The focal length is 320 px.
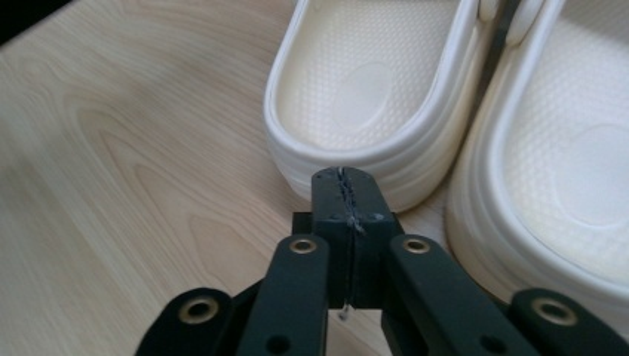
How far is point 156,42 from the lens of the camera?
10.54 inches

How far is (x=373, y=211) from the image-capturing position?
0.080m

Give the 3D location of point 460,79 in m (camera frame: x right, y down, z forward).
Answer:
(0.063, -0.042, 0.138)

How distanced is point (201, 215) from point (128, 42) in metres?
0.201

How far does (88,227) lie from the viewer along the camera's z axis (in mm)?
181

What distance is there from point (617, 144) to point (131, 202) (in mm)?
246

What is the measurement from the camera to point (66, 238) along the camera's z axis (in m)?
0.180

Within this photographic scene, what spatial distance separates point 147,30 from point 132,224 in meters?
0.193

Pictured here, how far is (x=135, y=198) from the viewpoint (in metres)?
0.185

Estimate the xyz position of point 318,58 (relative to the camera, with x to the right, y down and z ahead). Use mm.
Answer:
(2, -63, 171)

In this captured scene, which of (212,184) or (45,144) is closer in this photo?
(212,184)

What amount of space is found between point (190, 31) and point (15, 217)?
0.180 metres

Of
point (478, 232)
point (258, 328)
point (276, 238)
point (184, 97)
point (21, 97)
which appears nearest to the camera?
point (258, 328)

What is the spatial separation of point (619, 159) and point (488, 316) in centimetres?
14.2

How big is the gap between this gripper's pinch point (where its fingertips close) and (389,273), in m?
0.044

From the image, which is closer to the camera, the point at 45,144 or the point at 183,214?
the point at 183,214

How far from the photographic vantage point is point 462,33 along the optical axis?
132 millimetres

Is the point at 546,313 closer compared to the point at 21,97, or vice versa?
the point at 546,313

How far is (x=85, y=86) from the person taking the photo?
25.5 centimetres

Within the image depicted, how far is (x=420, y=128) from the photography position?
0.413 feet

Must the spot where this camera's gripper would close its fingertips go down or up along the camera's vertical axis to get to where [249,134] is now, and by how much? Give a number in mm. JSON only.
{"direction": "up", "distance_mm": 32}

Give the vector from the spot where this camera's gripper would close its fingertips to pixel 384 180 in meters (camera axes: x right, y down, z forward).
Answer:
(0.019, -0.006, 0.013)

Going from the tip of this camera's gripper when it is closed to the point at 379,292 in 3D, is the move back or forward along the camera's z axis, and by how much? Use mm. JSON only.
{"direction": "back", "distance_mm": 34}

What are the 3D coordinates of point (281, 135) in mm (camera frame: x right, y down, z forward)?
(-14, -18, 137)

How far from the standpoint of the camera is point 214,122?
0.205 metres

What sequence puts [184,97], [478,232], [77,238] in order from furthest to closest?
[184,97] → [77,238] → [478,232]

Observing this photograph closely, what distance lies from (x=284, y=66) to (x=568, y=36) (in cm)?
15.8
